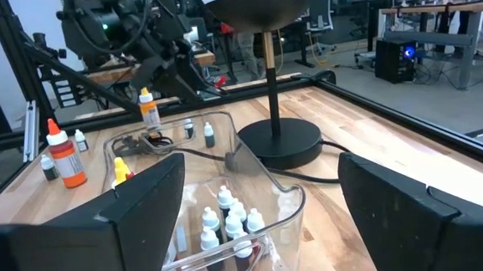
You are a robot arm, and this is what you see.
Operator: Which side of the image, left or right, is nearer to the yellow bottle at (147,104)?
(1) left
(2) right
Robot: (1)
Operator: Sweeping across the image from its left edge, which of the orange bottle at (64,153) or the yellow bottle at (147,104) would the gripper draw level with first?
(1) the yellow bottle
(2) the orange bottle
Robot: (2)
